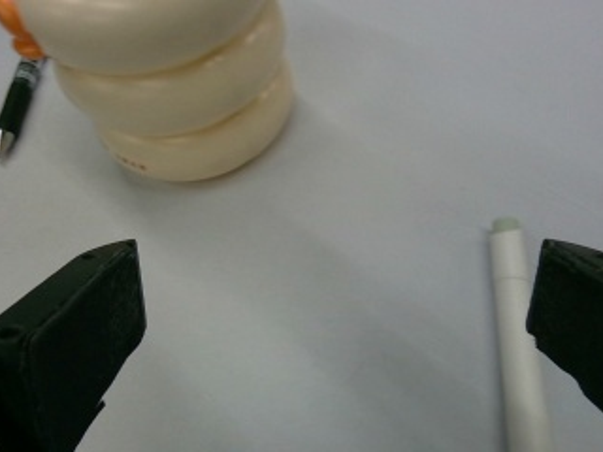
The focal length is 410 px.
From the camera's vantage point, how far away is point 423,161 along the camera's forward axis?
0.20 m

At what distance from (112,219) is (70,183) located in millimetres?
36

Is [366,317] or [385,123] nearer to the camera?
[366,317]

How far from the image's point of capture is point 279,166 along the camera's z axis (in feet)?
0.67

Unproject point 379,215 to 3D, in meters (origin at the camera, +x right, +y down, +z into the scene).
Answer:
(0.035, -0.005, 0.185)

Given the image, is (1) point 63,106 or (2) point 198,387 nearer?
(2) point 198,387

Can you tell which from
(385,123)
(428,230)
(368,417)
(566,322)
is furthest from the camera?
(385,123)

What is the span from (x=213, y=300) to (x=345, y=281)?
0.06 metres

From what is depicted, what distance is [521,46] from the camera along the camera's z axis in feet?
0.76

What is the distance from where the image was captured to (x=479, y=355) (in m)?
0.15

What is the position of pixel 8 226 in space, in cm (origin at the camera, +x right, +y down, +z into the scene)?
(-14.5, 0.0, 19.9)

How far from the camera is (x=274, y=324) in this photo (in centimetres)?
16.4

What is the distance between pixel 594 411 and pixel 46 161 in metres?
0.27

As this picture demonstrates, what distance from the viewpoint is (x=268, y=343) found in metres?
0.16

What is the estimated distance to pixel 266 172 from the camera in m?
0.20

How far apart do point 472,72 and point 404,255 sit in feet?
0.40

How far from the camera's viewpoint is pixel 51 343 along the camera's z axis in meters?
0.06

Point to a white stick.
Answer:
[521, 330]
